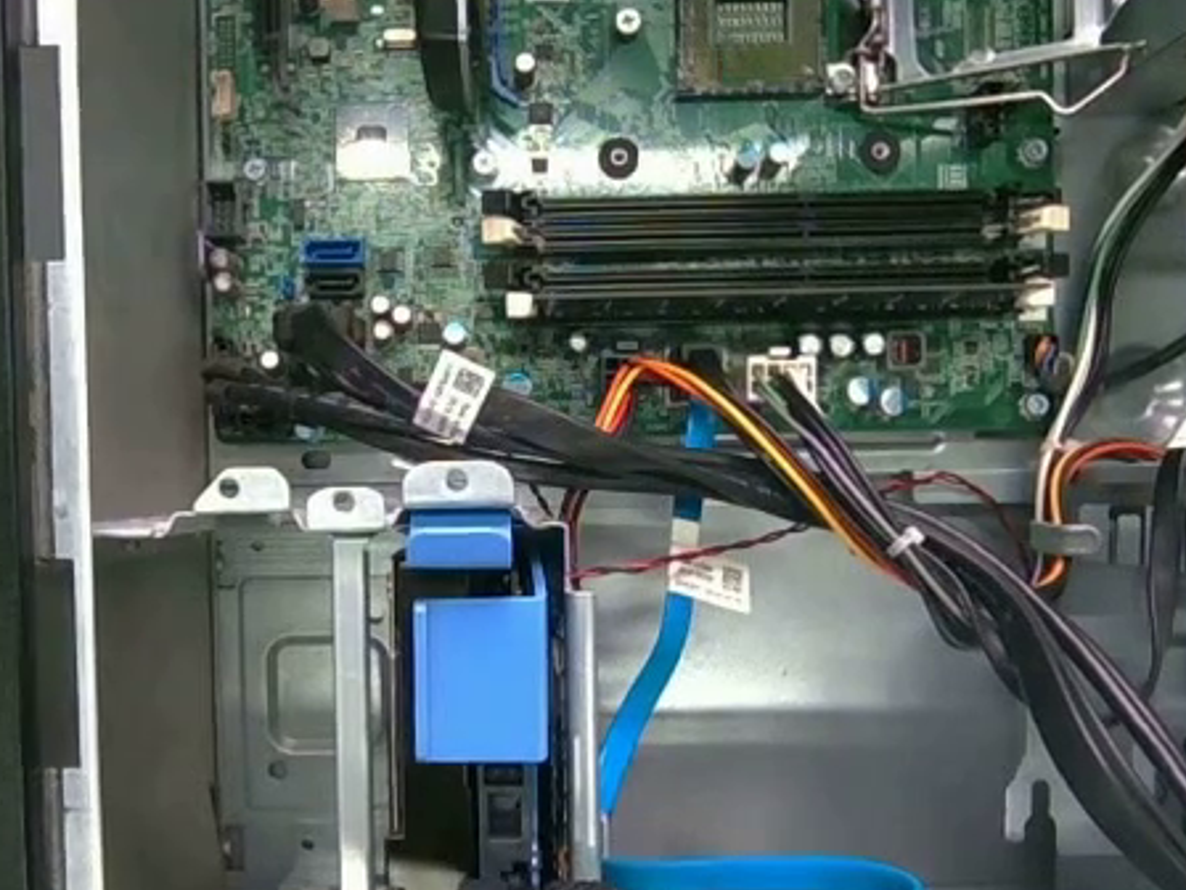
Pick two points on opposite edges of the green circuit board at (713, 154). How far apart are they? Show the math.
Physical size ≈ 24.4 cm
Edge pixels: (207, 154), (1052, 154)
Apparent size = 1052 - 207 = 845 px
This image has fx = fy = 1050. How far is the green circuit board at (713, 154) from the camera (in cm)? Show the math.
Depth = focal length × physical size / apparent size = 1050 × 24.4 / 845 = 30.3 cm
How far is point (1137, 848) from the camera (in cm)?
20.0
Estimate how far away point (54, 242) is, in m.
0.157
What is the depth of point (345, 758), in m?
0.172
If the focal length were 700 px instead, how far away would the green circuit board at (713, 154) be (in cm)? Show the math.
Depth = focal length × physical size / apparent size = 700 × 24.4 / 845 = 20.2 cm
